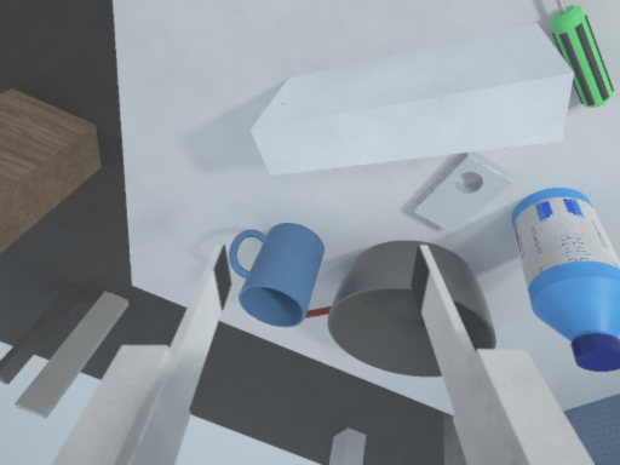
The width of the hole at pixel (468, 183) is 2.5 centimetres.
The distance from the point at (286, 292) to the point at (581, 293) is 25.9 centimetres.
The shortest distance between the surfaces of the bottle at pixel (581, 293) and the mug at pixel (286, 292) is 21.9 centimetres.
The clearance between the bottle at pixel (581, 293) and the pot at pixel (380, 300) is 5.5 centimetres.
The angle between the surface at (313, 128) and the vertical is 90°.
